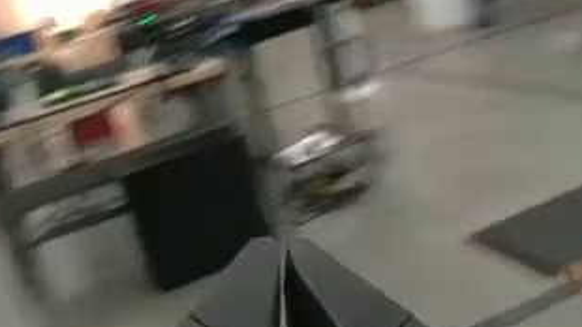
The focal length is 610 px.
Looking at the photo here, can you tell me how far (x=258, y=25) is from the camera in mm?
3096

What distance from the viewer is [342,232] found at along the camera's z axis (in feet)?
9.71

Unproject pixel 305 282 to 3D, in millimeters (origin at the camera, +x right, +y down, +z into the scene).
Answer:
(2, 17, 88)

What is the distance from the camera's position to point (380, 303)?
0.08m

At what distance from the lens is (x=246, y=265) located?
0.301ft

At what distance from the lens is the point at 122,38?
2.75 meters

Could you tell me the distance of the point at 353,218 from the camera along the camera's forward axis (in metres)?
3.06

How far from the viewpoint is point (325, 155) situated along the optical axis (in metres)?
3.32

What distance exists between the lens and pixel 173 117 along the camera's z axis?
256.8 cm

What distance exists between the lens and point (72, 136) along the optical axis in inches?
91.30
